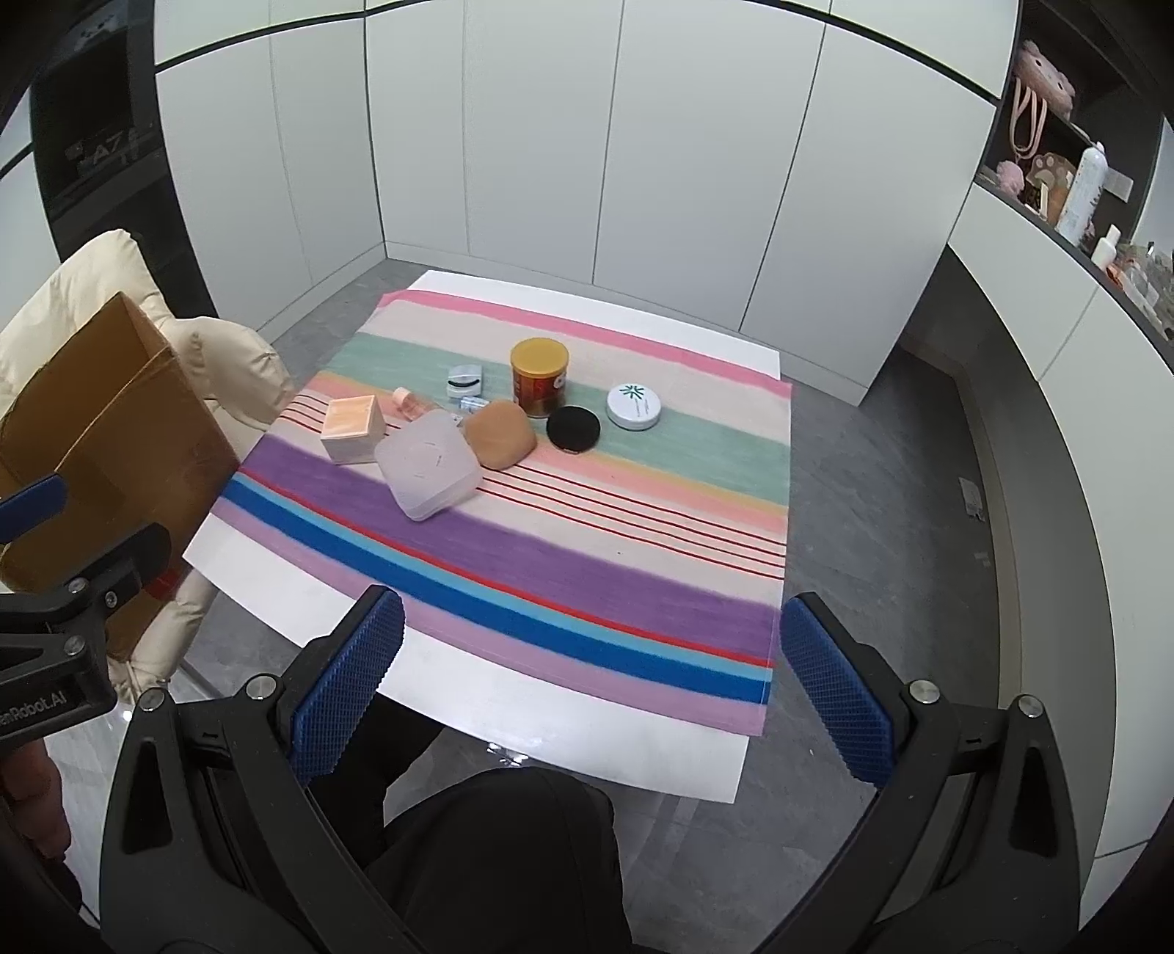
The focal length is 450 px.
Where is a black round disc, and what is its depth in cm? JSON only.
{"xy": [574, 430], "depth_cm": 44.7}
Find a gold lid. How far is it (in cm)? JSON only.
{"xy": [539, 355], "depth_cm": 42.9}
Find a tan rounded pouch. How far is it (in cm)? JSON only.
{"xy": [502, 434], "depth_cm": 41.7}
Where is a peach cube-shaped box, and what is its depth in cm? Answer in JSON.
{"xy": [353, 428], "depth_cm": 37.6}
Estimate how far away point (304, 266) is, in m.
1.209
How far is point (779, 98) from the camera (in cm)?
71.0
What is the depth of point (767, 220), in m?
0.963
